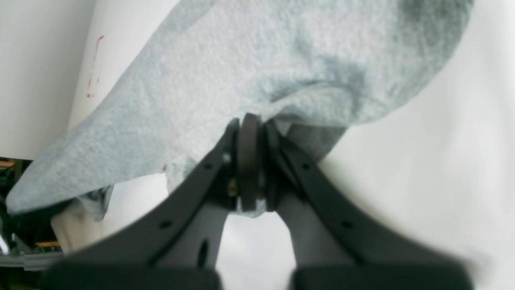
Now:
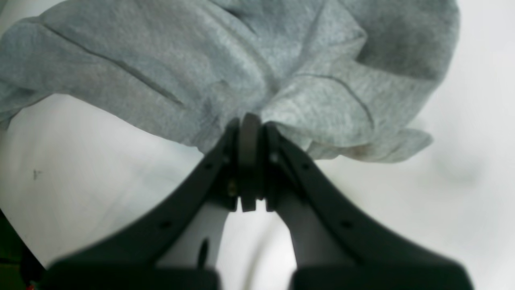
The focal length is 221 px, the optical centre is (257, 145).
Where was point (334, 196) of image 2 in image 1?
on the gripper
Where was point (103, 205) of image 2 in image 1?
out of view
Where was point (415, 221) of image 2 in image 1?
out of view
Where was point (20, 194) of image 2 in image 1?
out of view
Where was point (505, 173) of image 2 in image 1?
out of view
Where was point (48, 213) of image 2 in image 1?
out of view
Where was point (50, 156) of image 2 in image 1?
hidden
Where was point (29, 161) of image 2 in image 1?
hidden
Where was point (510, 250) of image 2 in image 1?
out of view
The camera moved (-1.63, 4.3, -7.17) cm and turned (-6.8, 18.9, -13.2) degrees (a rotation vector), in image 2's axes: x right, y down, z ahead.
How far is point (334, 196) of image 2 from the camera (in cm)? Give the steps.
In image 1: it moves with the camera, so can't triangulate
Depth by eye ≈ 6.9 cm
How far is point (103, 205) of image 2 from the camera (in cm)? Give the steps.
In image 1: out of view, so can't triangulate
Depth by eye ≈ 27.8 cm
